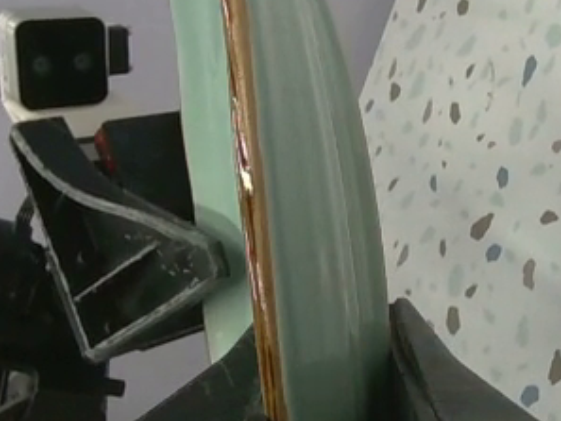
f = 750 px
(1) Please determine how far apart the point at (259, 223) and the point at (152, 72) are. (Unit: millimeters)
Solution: ~648 millimeters
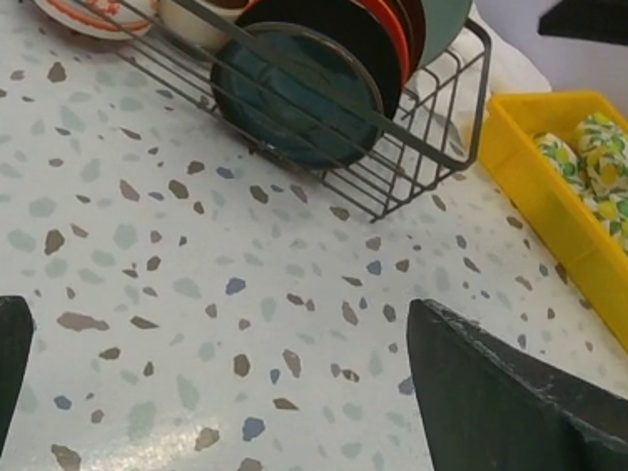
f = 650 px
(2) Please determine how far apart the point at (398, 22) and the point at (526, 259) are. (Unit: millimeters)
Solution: ~274 millimeters
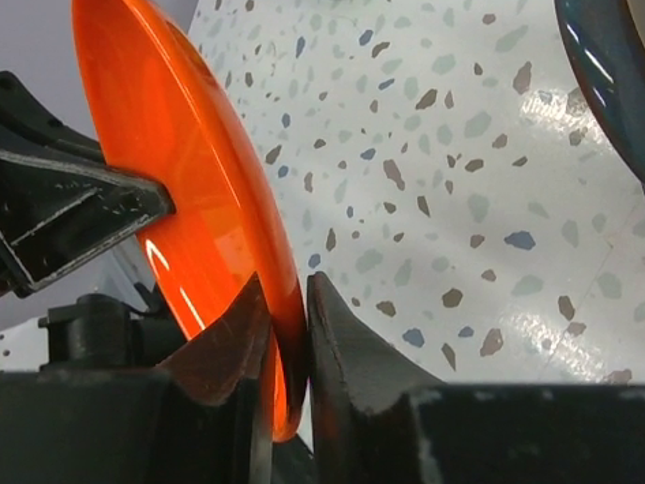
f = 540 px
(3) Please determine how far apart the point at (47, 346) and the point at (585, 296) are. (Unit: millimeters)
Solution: ~441 millimeters
